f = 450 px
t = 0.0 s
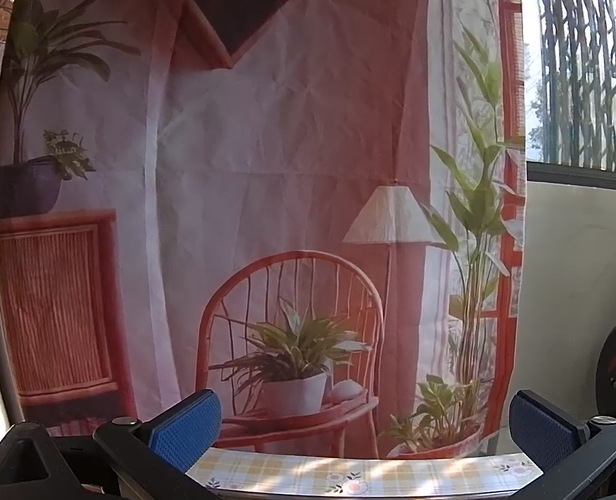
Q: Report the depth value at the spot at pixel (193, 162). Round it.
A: 73 centimeters
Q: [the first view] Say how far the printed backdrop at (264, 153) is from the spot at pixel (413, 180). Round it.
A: 34 centimeters
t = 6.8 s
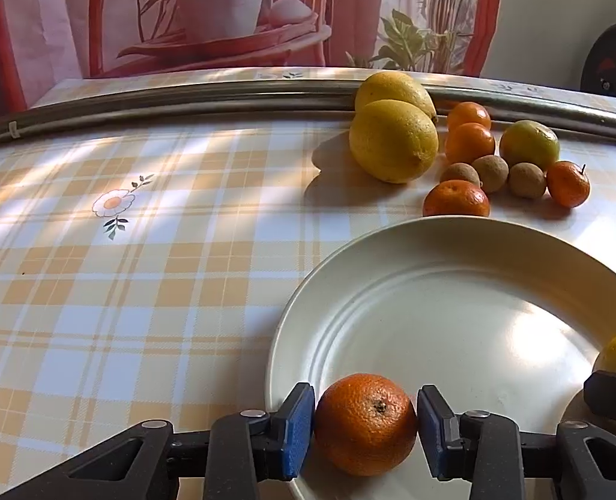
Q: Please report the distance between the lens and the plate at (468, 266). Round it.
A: 23 centimeters
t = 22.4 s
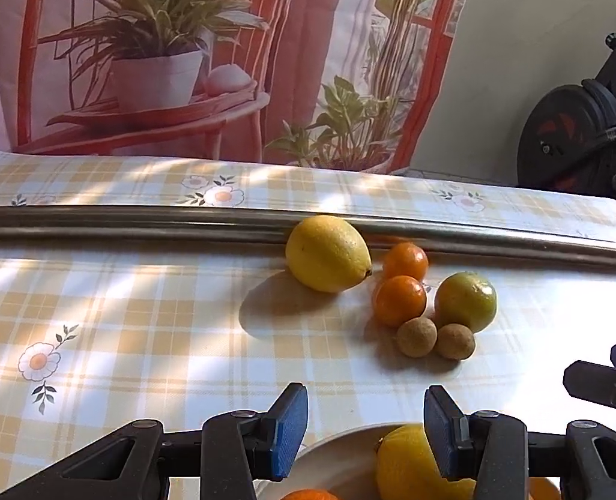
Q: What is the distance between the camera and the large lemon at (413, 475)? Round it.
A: 19 centimeters
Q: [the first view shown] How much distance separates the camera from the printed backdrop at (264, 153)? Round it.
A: 79 centimeters
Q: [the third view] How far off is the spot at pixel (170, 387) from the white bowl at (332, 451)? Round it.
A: 11 centimeters
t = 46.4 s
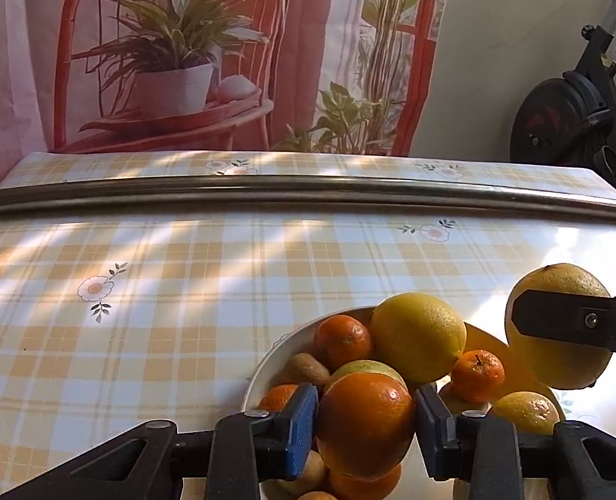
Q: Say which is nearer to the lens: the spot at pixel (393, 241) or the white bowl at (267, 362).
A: the white bowl at (267, 362)
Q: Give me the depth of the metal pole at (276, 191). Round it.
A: 45 centimeters
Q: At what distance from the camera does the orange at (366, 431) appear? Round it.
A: 12 centimeters
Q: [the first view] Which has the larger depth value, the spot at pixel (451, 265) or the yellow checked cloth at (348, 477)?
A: the spot at pixel (451, 265)
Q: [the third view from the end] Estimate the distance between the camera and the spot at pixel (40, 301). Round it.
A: 23 centimeters
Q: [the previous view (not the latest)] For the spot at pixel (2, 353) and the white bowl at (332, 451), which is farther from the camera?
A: the spot at pixel (2, 353)
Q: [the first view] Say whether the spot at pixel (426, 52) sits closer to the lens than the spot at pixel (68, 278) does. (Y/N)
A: N
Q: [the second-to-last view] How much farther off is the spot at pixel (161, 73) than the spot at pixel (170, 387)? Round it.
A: 33 centimeters
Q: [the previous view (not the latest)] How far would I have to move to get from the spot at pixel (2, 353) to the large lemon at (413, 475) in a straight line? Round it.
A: 27 centimeters
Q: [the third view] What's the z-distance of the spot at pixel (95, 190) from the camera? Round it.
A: 41 centimeters
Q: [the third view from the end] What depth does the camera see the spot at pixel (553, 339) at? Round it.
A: 20 centimeters
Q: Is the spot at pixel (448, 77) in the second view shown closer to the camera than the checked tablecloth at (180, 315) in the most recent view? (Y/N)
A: N
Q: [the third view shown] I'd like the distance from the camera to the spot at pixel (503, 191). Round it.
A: 54 centimeters
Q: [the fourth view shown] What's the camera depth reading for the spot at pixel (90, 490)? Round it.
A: 6 centimeters
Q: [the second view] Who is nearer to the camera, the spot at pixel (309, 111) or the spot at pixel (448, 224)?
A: the spot at pixel (448, 224)
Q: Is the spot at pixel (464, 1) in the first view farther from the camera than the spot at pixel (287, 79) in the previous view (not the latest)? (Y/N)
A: Y
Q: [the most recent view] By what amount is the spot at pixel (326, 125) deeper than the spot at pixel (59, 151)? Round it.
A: 37 centimeters
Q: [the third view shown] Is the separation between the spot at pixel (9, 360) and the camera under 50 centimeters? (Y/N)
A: Y
